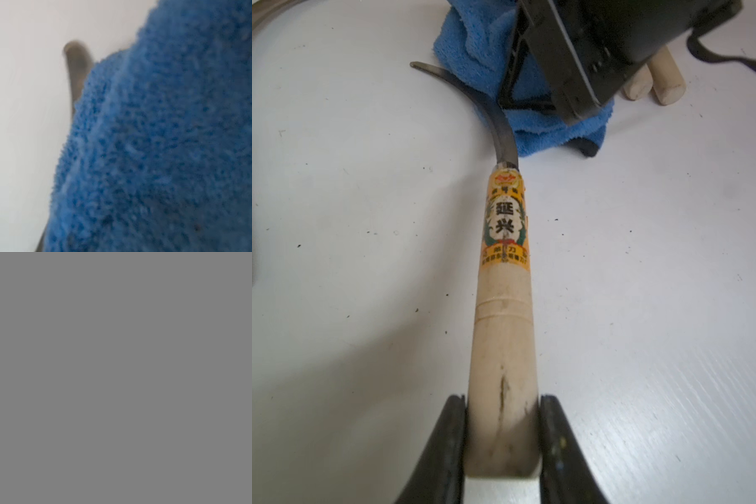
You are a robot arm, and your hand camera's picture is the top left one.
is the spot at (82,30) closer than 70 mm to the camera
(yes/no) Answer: no
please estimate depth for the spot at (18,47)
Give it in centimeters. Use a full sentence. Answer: In this image, the depth of the spot at (18,47) is roughly 12.3 cm.
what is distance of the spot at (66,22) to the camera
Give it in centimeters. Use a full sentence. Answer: Looking through the camera, the spot at (66,22) is about 12.4 cm away.
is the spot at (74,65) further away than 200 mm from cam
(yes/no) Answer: no
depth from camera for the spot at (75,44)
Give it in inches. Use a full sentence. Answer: The spot at (75,44) has a depth from the camera of 4.8 in.
